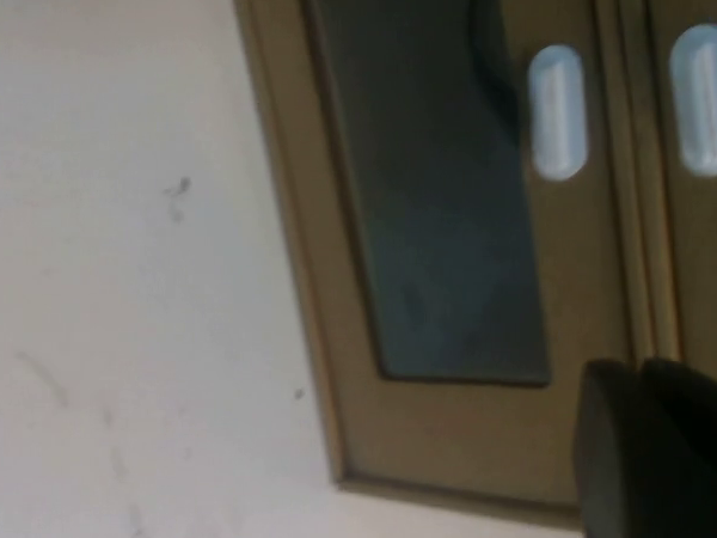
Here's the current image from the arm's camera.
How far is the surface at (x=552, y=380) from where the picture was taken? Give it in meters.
The surface at (x=552, y=380) sits about 0.252 m away.
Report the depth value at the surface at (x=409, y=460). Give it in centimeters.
That's 30.5 cm.
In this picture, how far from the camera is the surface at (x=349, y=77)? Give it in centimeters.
Somewhere near 26.8 cm.
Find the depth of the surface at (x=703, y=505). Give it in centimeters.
Its depth is about 7.2 cm.
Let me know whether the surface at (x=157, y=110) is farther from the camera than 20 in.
no
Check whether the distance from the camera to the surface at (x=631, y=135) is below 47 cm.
yes
